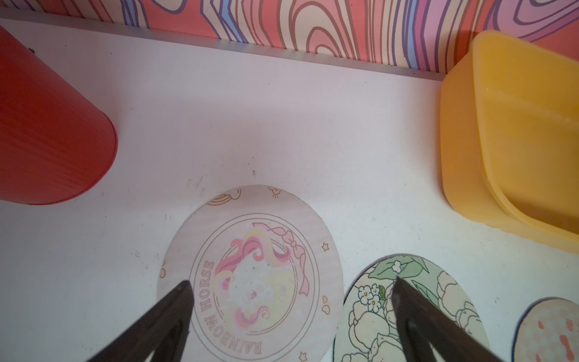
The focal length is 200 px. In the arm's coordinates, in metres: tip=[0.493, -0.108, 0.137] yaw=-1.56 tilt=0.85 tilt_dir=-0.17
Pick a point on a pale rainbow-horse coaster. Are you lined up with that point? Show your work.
Pale rainbow-horse coaster: pixel (251, 275)
Where the gripper would land if lowered vertically: (266, 275)
Offset right in the image ≈ -0.015 m
Offset up in the image ≈ 0.001 m
Image right, in the arm's axes = (cos(yaw), sin(yaw)) = (cos(-1.56), sin(-1.56)) = (0.011, -1.000)
Image up, in the arm's axes = (-sin(yaw), cos(yaw)) = (1.000, 0.011)
Move = offset right × image right + offset up × image up = -0.015 × (0.011, -1.000) + 0.001 × (1.000, 0.011) = (0.001, 0.015) m
Target = tip + move = (0.493, -0.108) + (0.001, 0.015) = (0.494, -0.093) m
Length of the move = √(0.001² + 0.015²) = 0.015 m
Lined up (within 0.02 m)? 0.015 < 0.02, so yes
